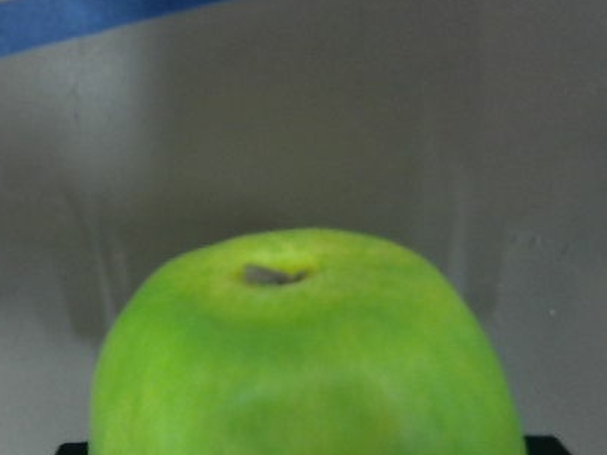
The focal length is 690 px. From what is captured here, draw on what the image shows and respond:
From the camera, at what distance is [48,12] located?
0.429 feet

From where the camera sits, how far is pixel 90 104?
0.459 ft

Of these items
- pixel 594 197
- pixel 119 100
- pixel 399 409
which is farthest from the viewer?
pixel 594 197

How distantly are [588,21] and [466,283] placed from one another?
64 millimetres

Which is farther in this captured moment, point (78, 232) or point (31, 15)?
point (78, 232)

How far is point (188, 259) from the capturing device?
145 millimetres

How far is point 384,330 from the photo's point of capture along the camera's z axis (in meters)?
0.13

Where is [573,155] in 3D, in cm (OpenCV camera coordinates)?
(6.0, -1.6, 16.0)

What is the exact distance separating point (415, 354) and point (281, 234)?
0.04 metres

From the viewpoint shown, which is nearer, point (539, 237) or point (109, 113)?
point (109, 113)

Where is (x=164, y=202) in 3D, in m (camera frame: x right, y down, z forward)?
(-0.031, -0.005, 0.152)

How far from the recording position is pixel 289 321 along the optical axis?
4.85 inches

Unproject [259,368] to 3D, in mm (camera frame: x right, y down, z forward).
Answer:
(-7, 24, 117)

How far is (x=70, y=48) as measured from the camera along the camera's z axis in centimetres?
13.4

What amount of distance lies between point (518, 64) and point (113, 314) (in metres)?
0.11

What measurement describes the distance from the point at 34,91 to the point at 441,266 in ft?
0.33

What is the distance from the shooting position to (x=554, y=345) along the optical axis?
7.22 inches

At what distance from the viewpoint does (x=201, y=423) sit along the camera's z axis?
113 millimetres

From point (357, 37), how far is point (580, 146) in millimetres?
57

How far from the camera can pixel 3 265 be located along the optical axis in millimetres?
153

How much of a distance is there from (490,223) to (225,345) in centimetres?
7.6

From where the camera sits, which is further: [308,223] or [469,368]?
[308,223]

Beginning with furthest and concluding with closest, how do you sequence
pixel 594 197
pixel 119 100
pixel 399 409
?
pixel 594 197
pixel 119 100
pixel 399 409
